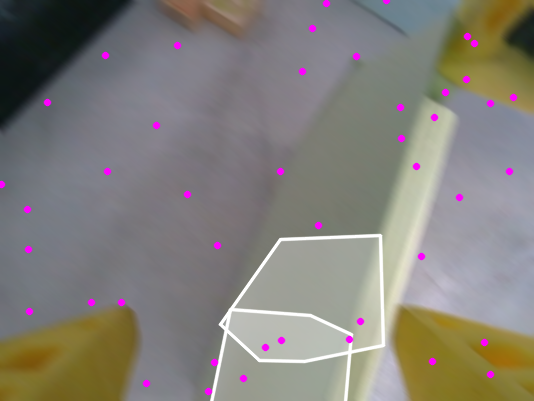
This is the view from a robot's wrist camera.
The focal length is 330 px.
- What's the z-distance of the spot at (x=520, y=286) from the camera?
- about 209 mm
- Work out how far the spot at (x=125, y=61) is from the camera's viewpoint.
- about 223 mm
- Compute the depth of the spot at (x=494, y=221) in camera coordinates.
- about 216 mm
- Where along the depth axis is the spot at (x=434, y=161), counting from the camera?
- about 96 mm
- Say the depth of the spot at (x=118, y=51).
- about 224 mm
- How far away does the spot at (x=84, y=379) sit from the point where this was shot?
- about 68 mm
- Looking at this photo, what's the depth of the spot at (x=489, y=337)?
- about 71 mm
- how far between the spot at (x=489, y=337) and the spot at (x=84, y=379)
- about 87 mm
